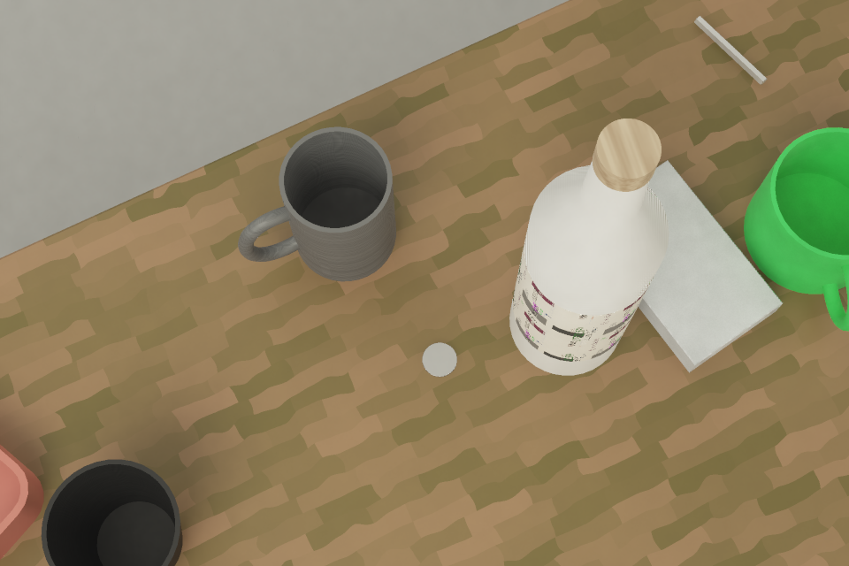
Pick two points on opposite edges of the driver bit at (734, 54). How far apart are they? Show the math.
Actual size ≈ 6.7 cm
Edges: (696, 18), (764, 82)
Apparent size = √((764 - 696)² + (82 - 18)²) = 93 px
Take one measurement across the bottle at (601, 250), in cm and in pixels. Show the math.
Actual size ≈ 7.4 cm
Edges: (530, 215), (654, 276)
Apparent size = √((654 - 530)² + (276 - 215)²) = 138 px
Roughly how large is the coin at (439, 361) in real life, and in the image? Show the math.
Actual size ≈ 2.3 cm
Edges: (439, 342), (439, 376)
Apparent size = 376 - 342 = 34 px
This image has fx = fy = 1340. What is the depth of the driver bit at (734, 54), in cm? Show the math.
Depth = focal length · actual size / apparent size = 1340 · 6.7 / 93 = 96.5 cm
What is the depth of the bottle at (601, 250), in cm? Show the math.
Depth = focal length · actual size / apparent size = 1340 · 7.4 / 138 = 71.9 cm
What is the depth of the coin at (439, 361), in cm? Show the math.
Depth = focal length · actual size / apparent size = 1340 · 2.3 / 34 = 90.6 cm
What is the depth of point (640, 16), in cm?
97.3
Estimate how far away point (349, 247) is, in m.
0.85
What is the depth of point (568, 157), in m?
0.94
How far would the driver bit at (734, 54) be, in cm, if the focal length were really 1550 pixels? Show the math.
Depth = focal length · actual size / apparent size = 1550 · 6.7 / 93 = 111.7 cm
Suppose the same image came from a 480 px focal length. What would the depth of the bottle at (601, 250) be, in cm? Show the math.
Depth = focal length · actual size / apparent size = 480 · 7.4 / 138 = 25.7 cm
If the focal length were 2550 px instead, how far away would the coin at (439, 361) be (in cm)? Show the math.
Depth = focal length · actual size / apparent size = 2550 · 2.3 / 34 = 172.5 cm
